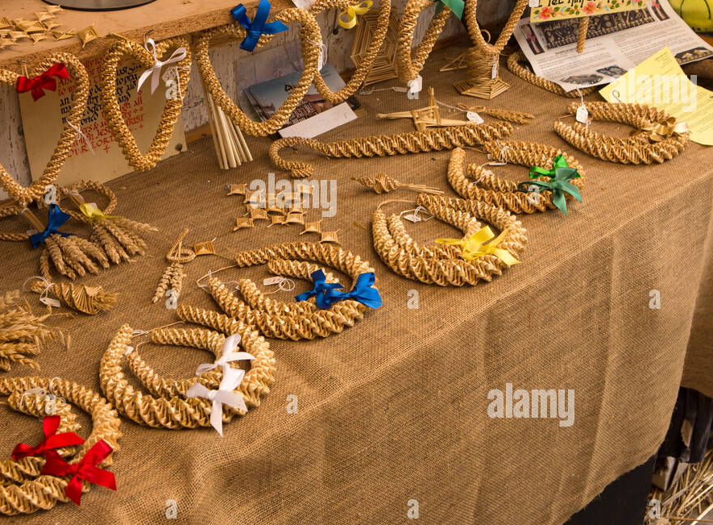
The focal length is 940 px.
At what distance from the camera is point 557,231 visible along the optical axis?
5.36 ft

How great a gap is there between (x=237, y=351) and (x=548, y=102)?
3.61 ft

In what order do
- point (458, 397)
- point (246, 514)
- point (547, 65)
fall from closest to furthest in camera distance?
point (246, 514), point (458, 397), point (547, 65)

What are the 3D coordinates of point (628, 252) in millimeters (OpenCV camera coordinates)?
(473, -17, 1673)

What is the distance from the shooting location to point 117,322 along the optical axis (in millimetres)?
1371

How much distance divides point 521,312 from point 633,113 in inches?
27.0

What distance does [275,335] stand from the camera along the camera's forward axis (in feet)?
4.42

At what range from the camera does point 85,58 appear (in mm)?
1336

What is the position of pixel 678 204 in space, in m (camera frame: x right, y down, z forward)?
(0.59, -0.11, 1.76)

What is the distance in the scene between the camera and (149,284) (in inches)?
57.3

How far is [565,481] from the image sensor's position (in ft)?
5.72

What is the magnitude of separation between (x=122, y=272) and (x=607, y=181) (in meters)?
0.91

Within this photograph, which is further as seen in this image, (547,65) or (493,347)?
(547,65)

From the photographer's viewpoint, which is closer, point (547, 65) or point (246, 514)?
point (246, 514)

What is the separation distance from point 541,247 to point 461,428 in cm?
34

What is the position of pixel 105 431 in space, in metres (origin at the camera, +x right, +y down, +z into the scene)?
(-0.31, 0.21, 1.15)

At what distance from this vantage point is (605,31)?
7.50ft

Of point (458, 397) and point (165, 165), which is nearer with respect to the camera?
point (458, 397)

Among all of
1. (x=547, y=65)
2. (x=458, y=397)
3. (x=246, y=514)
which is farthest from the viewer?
(x=547, y=65)

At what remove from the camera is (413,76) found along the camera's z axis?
6.05ft

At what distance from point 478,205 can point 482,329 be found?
0.29m

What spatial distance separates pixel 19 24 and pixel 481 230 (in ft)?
2.59

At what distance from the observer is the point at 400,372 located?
4.36 ft
